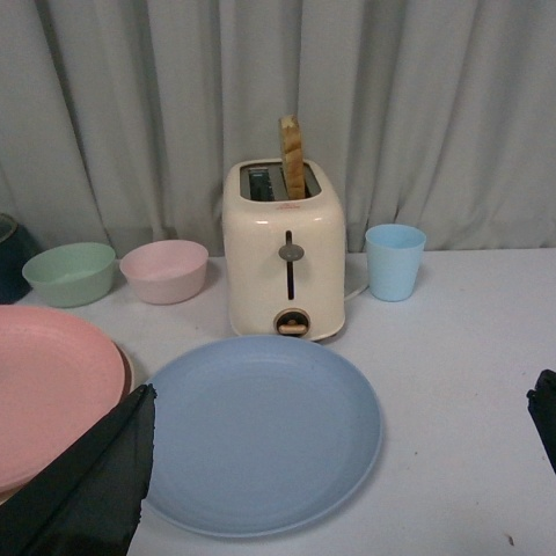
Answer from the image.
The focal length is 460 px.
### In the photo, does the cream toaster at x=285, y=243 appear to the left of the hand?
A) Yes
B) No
A

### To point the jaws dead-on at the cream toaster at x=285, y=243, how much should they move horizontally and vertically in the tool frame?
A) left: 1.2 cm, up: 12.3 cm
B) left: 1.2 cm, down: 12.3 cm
B

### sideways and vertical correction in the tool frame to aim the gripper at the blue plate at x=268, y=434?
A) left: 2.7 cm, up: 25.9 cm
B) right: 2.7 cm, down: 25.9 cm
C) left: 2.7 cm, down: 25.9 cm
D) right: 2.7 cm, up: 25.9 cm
C

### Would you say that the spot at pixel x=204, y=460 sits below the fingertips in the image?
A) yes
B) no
A

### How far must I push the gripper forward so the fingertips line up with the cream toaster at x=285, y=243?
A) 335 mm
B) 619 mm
A

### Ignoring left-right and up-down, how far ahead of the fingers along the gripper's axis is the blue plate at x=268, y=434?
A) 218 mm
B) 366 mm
A

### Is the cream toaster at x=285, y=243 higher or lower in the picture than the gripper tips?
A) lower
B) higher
B

